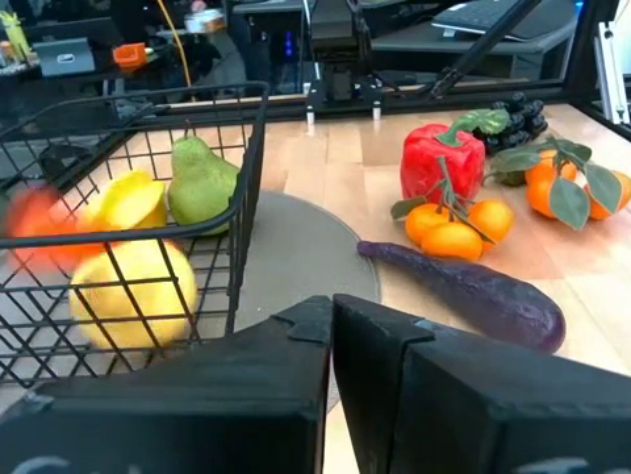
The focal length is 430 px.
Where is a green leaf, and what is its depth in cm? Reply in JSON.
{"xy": [568, 196], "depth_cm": 36.4}
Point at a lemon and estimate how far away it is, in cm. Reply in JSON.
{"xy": [138, 256], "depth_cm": 27.3}
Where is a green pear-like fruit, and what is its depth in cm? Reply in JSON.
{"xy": [203, 184], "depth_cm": 38.8}
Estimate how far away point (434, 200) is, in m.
0.38
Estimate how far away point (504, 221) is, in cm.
34.4
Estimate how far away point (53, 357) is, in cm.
30.2
